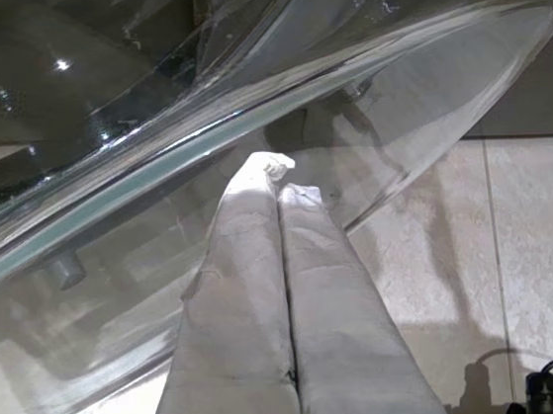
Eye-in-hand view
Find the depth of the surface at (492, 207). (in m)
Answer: About 0.791 metres from the camera.
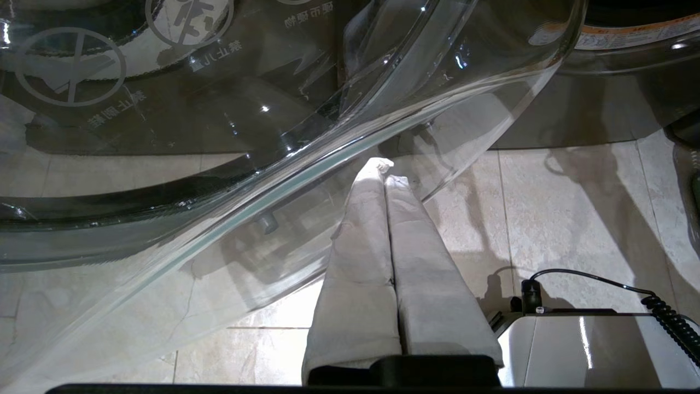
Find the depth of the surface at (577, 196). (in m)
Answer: About 0.763 metres from the camera.
